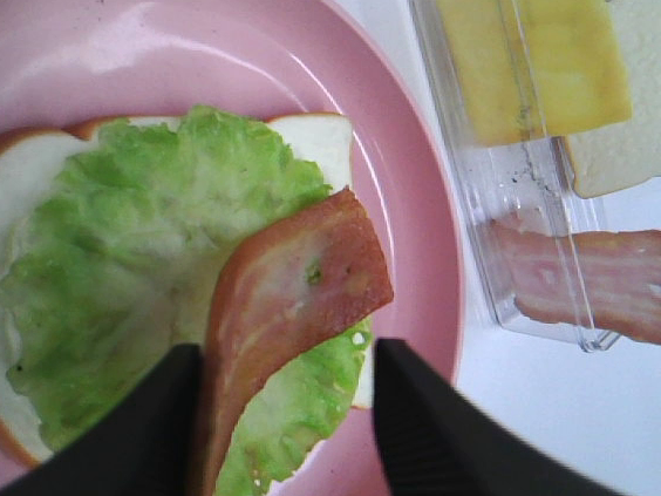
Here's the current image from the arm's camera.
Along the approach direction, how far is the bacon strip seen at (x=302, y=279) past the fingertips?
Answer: 5.9 centimetres
